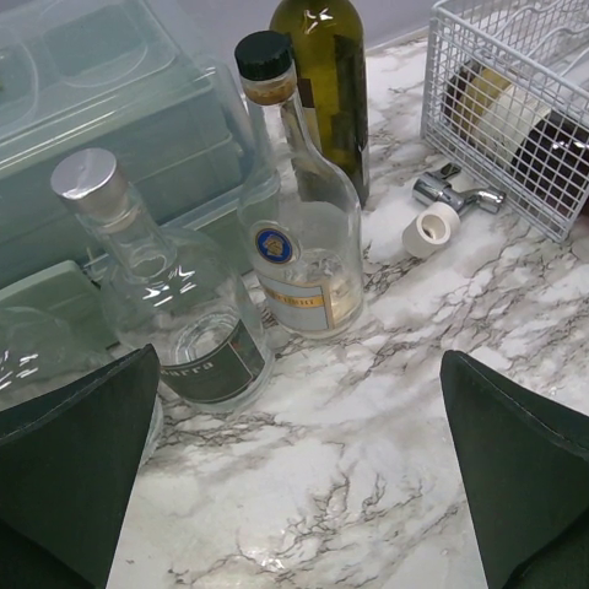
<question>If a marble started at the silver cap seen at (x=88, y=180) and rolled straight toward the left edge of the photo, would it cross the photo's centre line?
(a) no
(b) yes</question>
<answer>a</answer>
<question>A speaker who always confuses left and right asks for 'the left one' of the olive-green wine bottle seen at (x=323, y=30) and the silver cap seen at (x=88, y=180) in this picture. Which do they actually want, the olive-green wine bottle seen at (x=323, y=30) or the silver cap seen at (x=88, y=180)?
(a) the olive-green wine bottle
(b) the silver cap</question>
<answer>a</answer>
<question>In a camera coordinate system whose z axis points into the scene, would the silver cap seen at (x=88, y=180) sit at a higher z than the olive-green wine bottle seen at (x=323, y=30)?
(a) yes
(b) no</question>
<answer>b</answer>
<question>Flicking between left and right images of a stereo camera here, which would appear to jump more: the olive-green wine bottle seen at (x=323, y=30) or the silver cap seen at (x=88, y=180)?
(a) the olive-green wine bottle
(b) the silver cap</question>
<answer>b</answer>
